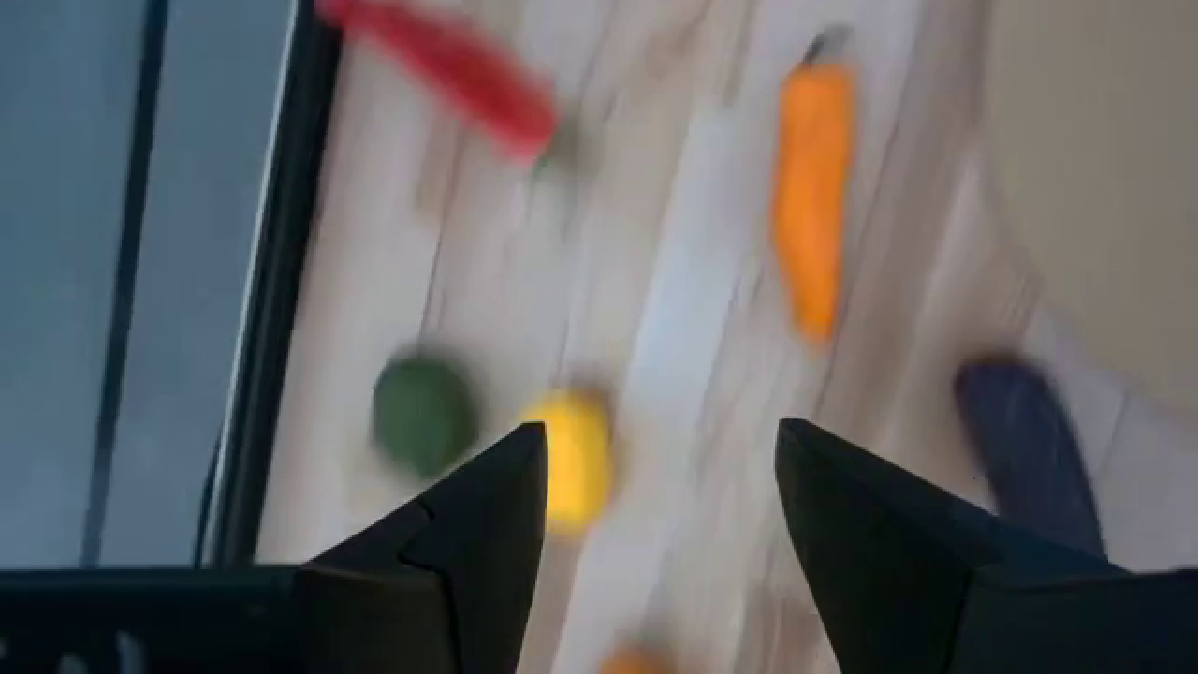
[request] From the camera, how far is the orange carrot at pixel (x=817, y=90), in inches? Digits only.
[reply] 10.5
[request] How far does the orange carrot at pixel (x=817, y=90) extend at its longest, in inches? Digits only.
[reply] 4.7
[request] The orange carrot at pixel (x=817, y=90) — how wide is it in reality, in inches? Digits only.
[reply] 1.2
